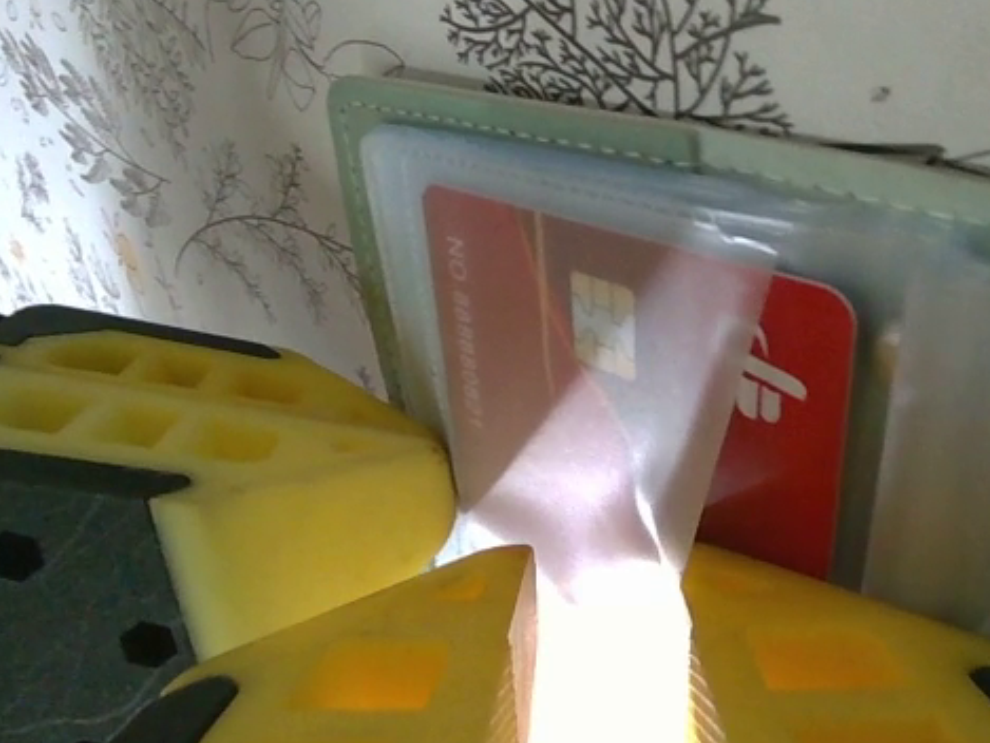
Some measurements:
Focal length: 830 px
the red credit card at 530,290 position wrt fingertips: Left by 0.8 cm, then up by 2.9 cm, then forward by 1.6 cm
